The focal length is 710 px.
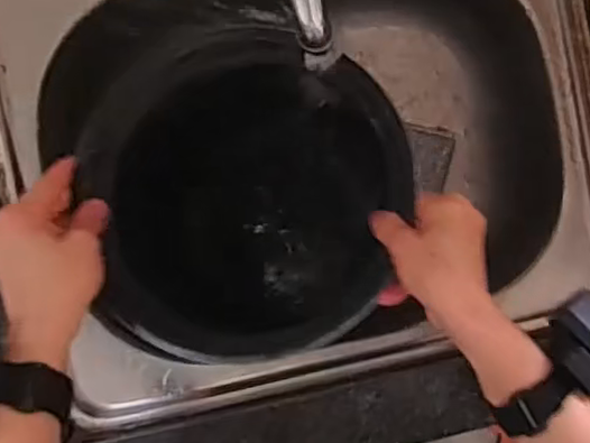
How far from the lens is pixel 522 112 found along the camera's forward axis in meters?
0.65

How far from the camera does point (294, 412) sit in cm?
59.4

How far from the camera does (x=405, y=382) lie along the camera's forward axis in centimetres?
59.3

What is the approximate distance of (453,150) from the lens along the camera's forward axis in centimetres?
73.9

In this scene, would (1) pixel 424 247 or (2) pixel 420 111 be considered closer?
(1) pixel 424 247

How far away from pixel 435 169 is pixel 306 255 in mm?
171

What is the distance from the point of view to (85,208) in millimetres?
526

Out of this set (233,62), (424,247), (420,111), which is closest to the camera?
(424,247)

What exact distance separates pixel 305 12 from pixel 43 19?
0.951ft

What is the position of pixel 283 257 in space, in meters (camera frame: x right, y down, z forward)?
(-0.007, 0.033, 0.683)

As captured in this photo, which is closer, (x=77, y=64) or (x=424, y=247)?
(x=424, y=247)

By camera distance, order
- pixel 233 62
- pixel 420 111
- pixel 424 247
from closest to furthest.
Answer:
pixel 424 247, pixel 233 62, pixel 420 111

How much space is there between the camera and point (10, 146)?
61.0 cm

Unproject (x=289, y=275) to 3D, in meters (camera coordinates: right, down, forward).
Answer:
(0.000, 0.050, 0.677)

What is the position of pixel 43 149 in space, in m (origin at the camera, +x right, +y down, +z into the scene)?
(-0.193, -0.058, 0.621)

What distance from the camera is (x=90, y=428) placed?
61.0cm

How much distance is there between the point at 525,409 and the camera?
0.41 m

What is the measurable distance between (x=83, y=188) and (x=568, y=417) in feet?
1.18

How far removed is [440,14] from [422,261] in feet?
1.19

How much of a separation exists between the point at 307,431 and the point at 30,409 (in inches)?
8.86

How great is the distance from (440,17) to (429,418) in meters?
0.40

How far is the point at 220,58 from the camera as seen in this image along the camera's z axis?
0.55 m
